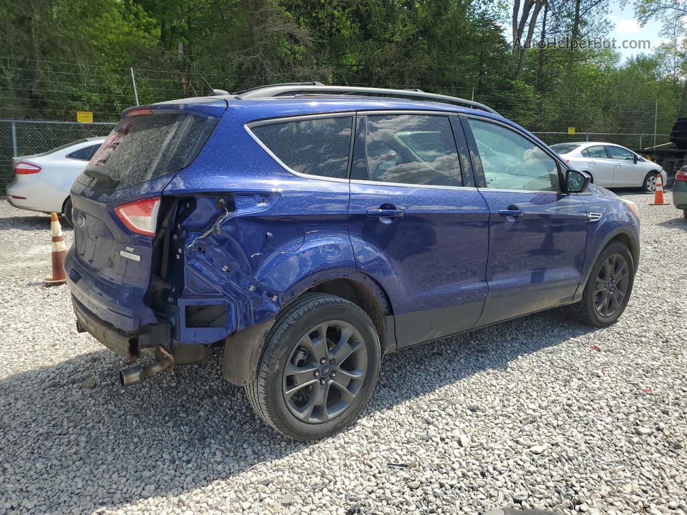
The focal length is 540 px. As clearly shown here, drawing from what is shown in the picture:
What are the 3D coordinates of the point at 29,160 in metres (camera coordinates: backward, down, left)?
(-9.53, -1.71, 5.51)

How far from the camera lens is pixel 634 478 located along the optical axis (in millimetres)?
2805

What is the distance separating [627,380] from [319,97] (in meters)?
2.93

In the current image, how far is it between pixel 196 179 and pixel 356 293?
1223mm

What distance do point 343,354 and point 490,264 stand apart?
4.44 ft

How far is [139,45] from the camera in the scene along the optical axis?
2173cm

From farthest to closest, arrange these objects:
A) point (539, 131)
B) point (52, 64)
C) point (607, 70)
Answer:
point (607, 70), point (539, 131), point (52, 64)

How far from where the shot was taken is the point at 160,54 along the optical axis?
21.9 metres

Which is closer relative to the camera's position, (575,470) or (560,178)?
(575,470)

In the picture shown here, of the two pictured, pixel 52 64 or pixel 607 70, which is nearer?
pixel 52 64

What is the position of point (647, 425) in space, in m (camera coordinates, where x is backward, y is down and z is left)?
(-3.31, 1.02, -1.85)

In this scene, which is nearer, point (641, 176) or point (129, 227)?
point (129, 227)

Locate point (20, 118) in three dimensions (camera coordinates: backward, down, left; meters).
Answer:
(-15.32, -3.92, 9.13)

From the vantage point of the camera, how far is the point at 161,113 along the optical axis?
3.07m

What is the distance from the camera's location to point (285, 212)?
9.19 feet

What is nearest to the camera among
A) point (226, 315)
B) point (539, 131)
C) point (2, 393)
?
point (226, 315)

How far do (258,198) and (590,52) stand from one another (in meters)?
35.3

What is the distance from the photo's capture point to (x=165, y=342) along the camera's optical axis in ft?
8.95

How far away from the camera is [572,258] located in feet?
14.6

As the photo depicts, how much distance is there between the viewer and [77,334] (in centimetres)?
472

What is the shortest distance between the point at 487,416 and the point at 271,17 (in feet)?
56.9

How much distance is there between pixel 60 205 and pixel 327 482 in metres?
8.66

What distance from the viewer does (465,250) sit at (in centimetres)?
363
